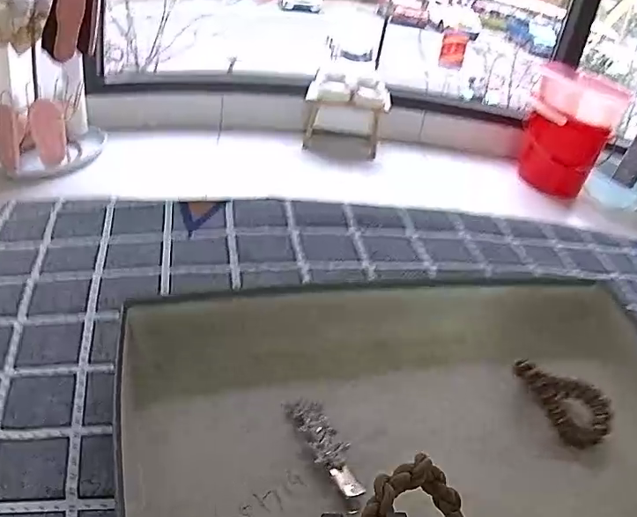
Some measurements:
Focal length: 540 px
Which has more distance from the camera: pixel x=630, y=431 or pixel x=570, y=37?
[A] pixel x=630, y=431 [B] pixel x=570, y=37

[B] pixel x=570, y=37

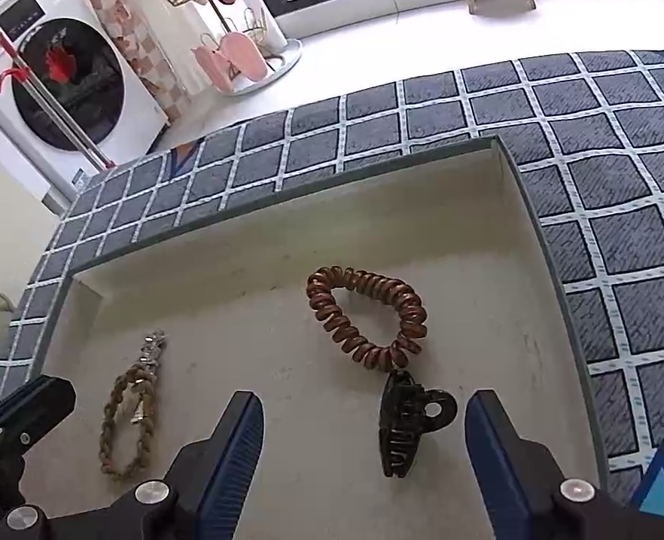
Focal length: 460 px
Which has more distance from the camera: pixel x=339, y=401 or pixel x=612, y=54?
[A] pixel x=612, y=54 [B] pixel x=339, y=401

[A] pixel x=612, y=54

